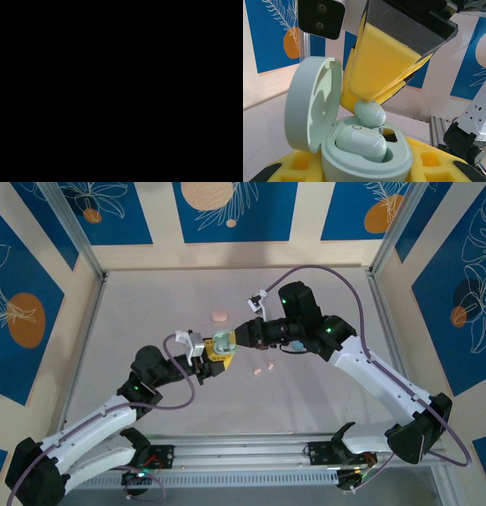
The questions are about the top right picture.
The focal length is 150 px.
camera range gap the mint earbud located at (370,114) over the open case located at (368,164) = 3 centimetres.
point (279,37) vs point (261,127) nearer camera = Point (261,127).
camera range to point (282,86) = 76 centimetres.
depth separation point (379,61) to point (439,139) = 49 centimetres.
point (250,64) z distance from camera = 59 centimetres.
